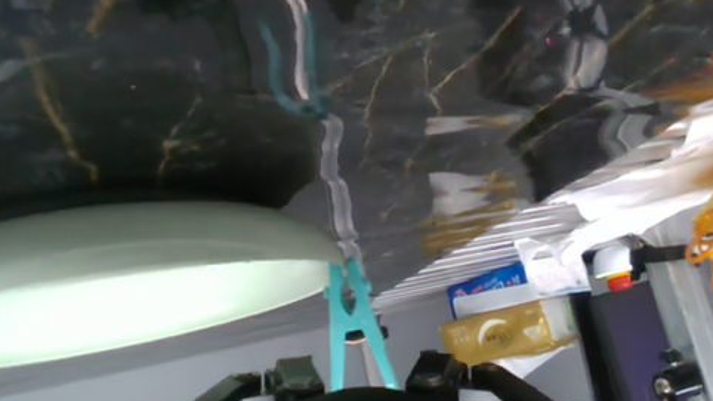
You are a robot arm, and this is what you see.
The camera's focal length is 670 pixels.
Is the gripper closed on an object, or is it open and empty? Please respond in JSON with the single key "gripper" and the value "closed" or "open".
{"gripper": "closed"}

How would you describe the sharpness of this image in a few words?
Somewhat soft and blurry

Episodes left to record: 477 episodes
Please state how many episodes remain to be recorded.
There are 477 episodes left to record.

Looking from the camera, how much further away is the point at (697, 275) than the point at (144, 304)?
About 251 mm.

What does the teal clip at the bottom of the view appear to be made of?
The teal clip appears to be made of plastic.

